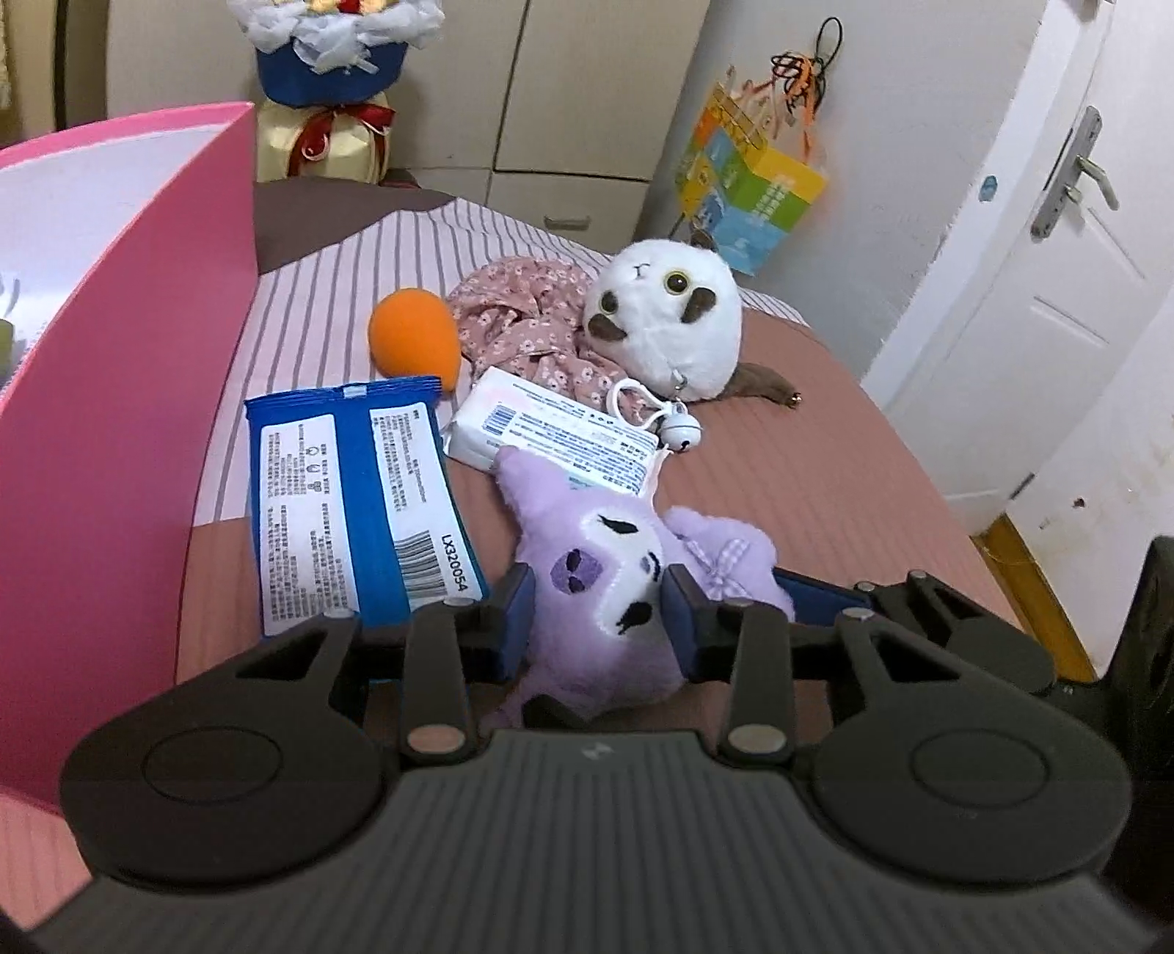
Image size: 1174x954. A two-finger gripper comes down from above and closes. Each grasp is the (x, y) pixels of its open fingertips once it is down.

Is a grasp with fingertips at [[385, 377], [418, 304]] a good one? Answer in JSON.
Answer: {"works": true}

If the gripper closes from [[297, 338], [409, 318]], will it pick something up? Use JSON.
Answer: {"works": false, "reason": "finger_hits_object"}

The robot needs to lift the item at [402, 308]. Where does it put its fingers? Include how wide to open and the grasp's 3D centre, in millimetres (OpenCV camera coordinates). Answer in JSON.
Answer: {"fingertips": [[344, 337], [479, 331]], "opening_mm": 62, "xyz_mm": [-81, -54, 232]}

